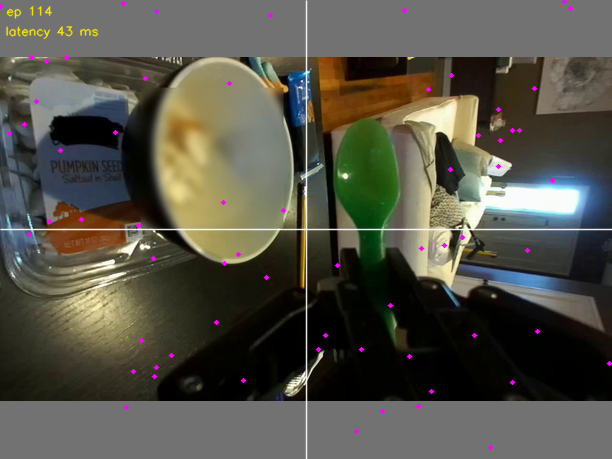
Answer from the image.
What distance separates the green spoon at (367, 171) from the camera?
Approximately 153 millimeters.
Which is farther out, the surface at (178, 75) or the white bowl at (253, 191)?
The white bowl at (253, 191).
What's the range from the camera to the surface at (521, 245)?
Approximately 4718 millimeters.
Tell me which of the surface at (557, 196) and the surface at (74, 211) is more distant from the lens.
The surface at (557, 196).
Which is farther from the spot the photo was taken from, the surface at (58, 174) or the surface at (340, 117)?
The surface at (340, 117).
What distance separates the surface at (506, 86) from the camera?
Approximately 4214 millimeters.
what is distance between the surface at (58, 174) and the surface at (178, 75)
Approximately 81 millimeters.
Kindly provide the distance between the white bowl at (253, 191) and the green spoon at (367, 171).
Approximately 124 millimeters.
